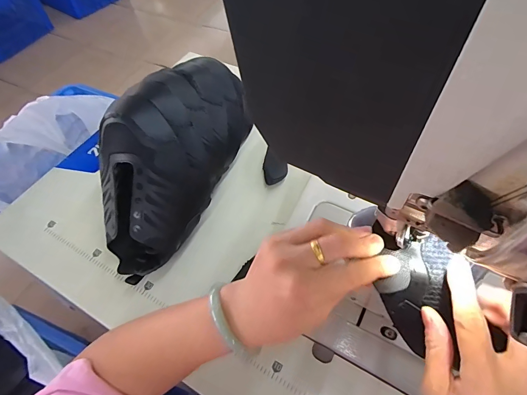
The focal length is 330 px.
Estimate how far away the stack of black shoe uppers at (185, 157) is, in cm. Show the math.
Edges: (231, 72), (117, 272)
Physical size ~ 32.3 cm
Apparent size = sqrt((231 - 117)**2 + (272 - 72)**2) = 230 px
Distance = focal length * physical size / apparent size = 330 * 32.3 / 230 = 46.3 cm
